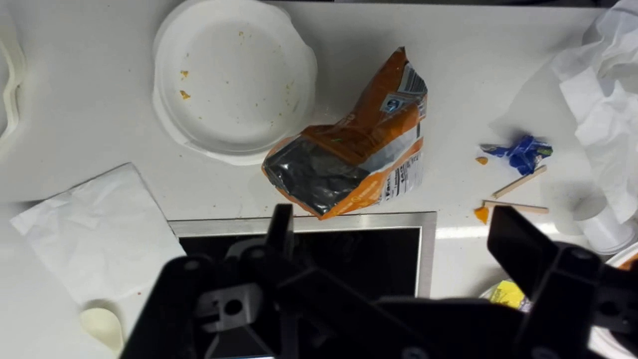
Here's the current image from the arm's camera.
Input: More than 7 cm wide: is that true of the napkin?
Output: Yes.
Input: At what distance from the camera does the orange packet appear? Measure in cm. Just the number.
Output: 23.9
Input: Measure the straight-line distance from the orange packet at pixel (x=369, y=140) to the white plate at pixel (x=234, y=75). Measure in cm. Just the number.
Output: 16.2
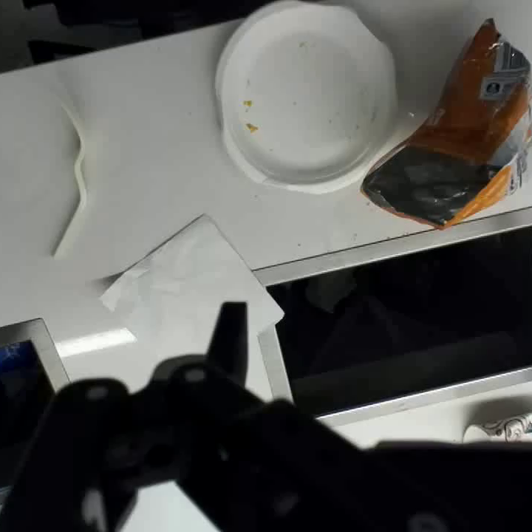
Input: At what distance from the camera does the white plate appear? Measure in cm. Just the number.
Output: 43.9
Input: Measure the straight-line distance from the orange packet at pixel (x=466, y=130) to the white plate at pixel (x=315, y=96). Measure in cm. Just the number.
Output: 13.7
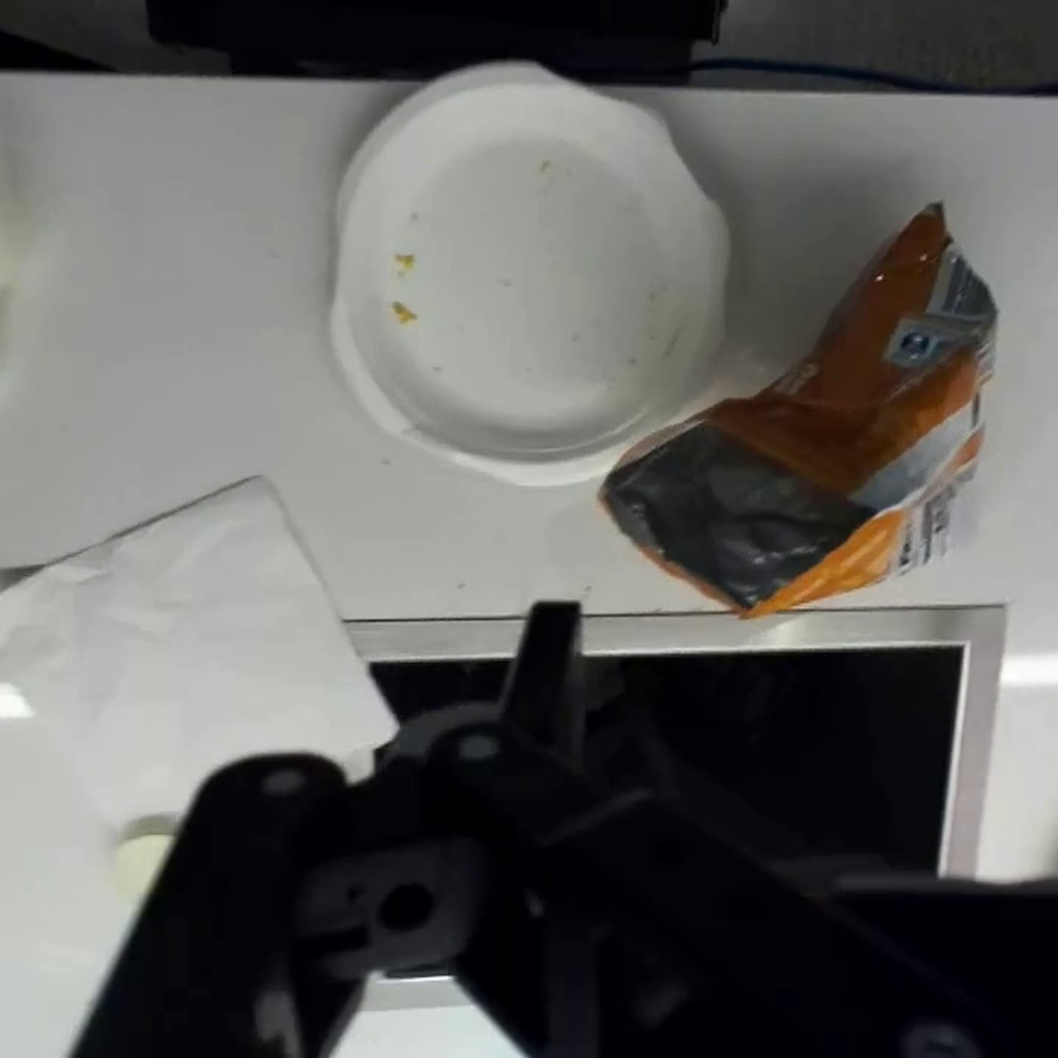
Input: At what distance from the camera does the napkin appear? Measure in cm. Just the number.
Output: 42.7
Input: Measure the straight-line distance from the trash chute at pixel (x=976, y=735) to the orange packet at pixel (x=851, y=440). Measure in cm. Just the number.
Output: 22.6
